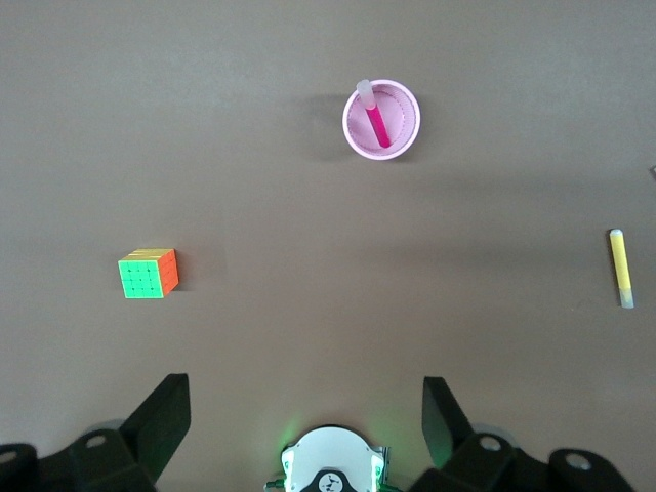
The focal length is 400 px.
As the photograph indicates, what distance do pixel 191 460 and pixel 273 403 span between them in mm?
216

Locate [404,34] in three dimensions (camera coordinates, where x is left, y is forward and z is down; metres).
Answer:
(-0.097, 0.519, -0.284)

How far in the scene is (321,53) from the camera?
0.53 m

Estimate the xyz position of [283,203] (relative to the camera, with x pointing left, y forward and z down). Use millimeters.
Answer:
(71, 595, -70)

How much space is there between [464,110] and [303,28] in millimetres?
243

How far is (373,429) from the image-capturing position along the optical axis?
2.342 feet

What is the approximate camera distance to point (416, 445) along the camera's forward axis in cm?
72.0

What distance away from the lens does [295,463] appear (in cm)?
69.8

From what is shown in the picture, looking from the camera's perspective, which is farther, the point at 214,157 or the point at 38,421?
the point at 38,421

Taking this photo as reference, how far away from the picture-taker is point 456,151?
22.08 inches

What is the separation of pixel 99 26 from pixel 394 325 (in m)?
0.60

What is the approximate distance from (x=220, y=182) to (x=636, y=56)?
1.924 feet

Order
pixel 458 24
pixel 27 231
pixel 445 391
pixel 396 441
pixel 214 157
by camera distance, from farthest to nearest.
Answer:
pixel 396 441 → pixel 27 231 → pixel 214 157 → pixel 458 24 → pixel 445 391

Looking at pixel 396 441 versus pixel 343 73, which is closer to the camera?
pixel 343 73

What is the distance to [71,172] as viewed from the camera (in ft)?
1.95

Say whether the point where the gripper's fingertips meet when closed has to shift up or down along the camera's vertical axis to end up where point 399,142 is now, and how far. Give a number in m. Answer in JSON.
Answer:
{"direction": "up", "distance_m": 0.201}

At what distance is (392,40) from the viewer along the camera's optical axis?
0.52 m

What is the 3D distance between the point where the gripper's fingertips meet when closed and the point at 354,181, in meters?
0.45

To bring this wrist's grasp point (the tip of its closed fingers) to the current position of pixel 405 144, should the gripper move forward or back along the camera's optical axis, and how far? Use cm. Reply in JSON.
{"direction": "forward", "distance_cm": 31.2}

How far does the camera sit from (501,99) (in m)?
0.54

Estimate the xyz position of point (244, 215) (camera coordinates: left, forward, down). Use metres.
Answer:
(0.131, 0.604, -0.052)

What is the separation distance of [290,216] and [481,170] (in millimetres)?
285

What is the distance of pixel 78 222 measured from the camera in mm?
619

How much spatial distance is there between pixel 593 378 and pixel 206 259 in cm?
67.0

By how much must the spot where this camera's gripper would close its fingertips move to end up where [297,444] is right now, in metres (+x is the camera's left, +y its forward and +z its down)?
(0.049, 0.550, 0.288)

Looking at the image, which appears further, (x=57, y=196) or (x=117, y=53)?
(x=57, y=196)

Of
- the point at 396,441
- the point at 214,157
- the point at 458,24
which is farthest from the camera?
the point at 396,441
